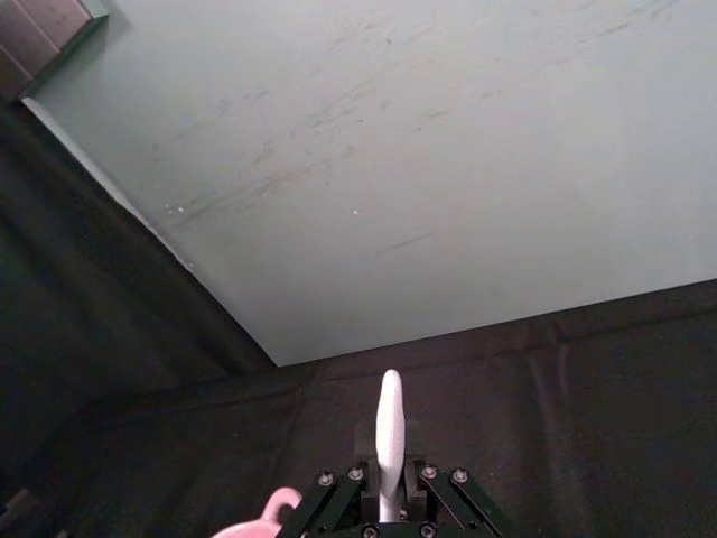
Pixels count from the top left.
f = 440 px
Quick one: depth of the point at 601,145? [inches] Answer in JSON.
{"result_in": 23.3}
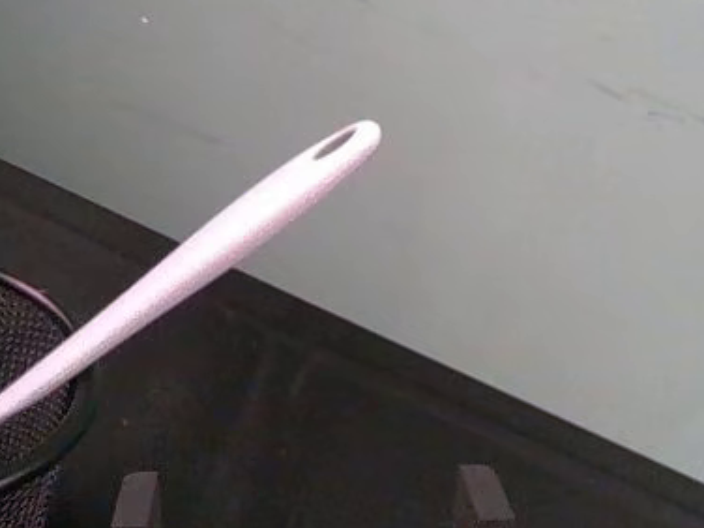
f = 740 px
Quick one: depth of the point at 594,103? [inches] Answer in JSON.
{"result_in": 25.7}
